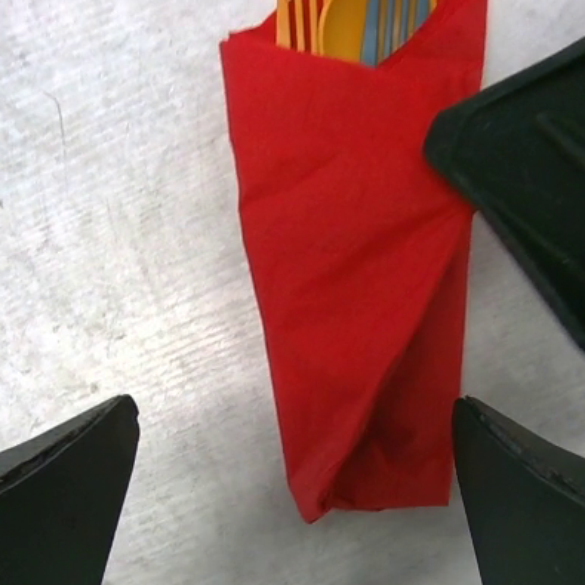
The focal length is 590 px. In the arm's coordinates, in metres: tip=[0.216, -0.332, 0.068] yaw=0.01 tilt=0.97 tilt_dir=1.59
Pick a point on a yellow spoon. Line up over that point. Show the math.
Yellow spoon: at (345, 9)
Spot straight below the gripper: (304, 403)
Gap right in the image ~ 0.013 m
Gap up in the image ~ 0.132 m
Image right, in the arm's axes = (cos(yaw), sin(yaw)) = (cos(0.01), sin(0.01)) = (1.000, 0.010)
Image up, in the arm's axes = (-sin(yaw), cos(yaw)) = (-0.010, 1.000)
Move = gap right * image right + gap up * image up = 0.013 * (1.000, 0.010) + 0.132 * (-0.010, 1.000) = (0.012, 0.132) m
New position = tip + move = (0.216, -0.332) + (0.012, 0.132) = (0.228, -0.200) m
Length of the move = sqrt(0.012**2 + 0.132**2) = 0.133 m
Lined up before moving (within 0.02 m)? 0.133 >= 0.02, so no
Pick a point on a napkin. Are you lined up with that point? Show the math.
Napkin: at (356, 234)
Spot straight below the gripper: (304, 403)
Gap right in the image ~ 0.015 m
Gap up in the image ~ 0.048 m
Image right, in the arm's axes = (cos(yaw), sin(yaw)) = (cos(0.01), sin(0.01)) = (1.000, 0.010)
Image up, in the arm's axes = (-sin(yaw), cos(yaw)) = (-0.010, 1.000)
Move = gap right * image right + gap up * image up = 0.015 * (1.000, 0.010) + 0.048 * (-0.010, 1.000) = (0.015, 0.048) m
New position = tip + move = (0.216, -0.332) + (0.015, 0.048) = (0.231, -0.284) m
Length of the move = sqrt(0.015**2 + 0.048**2) = 0.050 m
Lined up (within 0.02 m)? 0.050 >= 0.02, so no
